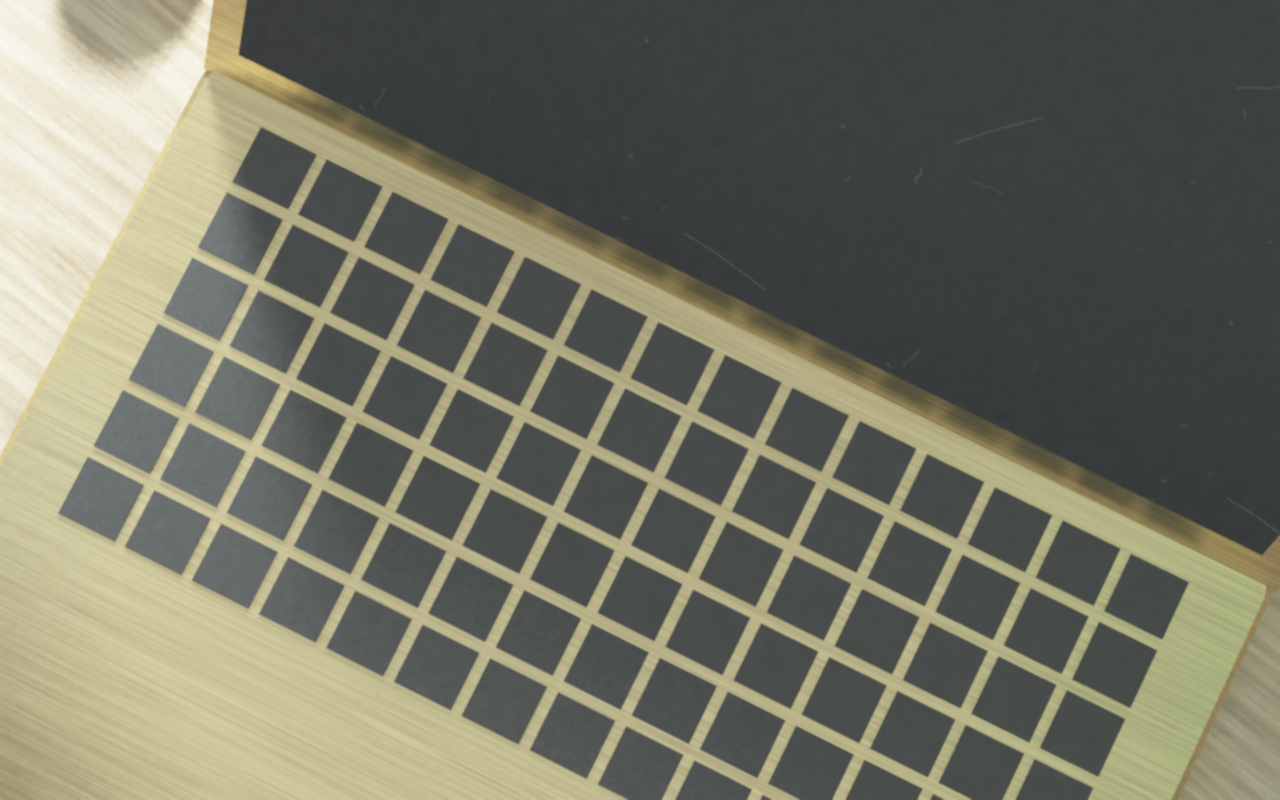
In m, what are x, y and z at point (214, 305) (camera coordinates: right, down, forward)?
(-0.108, -0.024, 0.561)

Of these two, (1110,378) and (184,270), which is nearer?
(1110,378)

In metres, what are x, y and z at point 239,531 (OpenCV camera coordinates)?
(-0.101, 0.033, 0.556)

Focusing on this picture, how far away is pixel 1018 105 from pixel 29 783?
0.292 meters

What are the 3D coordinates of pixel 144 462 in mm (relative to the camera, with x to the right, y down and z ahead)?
(-125, 16, 556)

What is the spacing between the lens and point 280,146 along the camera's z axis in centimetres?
56.6

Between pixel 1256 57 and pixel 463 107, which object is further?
pixel 463 107

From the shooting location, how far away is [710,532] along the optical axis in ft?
1.824

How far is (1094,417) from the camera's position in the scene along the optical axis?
53.6 centimetres

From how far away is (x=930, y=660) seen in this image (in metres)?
0.551

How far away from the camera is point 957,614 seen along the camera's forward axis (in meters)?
0.553

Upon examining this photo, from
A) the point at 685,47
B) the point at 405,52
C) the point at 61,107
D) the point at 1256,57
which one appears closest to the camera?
the point at 1256,57

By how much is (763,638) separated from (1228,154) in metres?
0.169

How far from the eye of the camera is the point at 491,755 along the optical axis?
0.549 m

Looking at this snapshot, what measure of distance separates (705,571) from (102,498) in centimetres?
15.3

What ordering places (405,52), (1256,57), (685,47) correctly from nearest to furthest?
(1256,57) < (685,47) < (405,52)

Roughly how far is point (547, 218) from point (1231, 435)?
17.7 centimetres

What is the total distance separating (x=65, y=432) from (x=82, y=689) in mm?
65

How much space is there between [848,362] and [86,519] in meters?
0.196

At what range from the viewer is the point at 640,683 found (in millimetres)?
552

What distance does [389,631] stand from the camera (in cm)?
55.2

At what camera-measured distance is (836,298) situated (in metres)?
0.541
